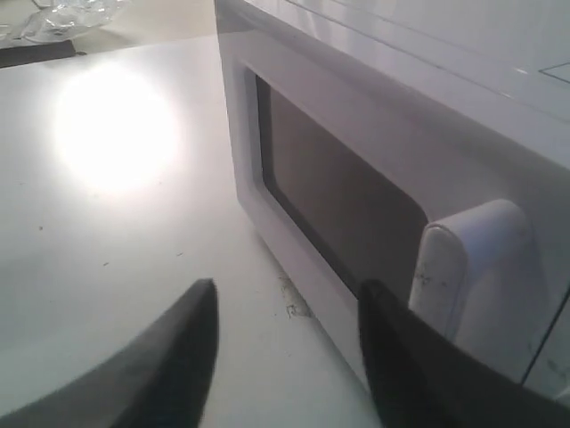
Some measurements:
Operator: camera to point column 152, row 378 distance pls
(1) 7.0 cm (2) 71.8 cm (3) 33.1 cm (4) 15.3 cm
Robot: 1
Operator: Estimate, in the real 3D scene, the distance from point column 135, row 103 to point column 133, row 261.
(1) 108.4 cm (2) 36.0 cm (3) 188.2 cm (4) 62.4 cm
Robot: 2
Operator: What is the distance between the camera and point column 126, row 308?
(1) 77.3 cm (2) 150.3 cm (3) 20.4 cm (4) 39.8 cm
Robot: 4
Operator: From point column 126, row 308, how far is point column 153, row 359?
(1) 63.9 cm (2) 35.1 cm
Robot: 2
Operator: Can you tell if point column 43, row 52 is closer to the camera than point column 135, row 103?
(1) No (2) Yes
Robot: 1
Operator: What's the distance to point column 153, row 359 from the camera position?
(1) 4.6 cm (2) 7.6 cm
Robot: 2
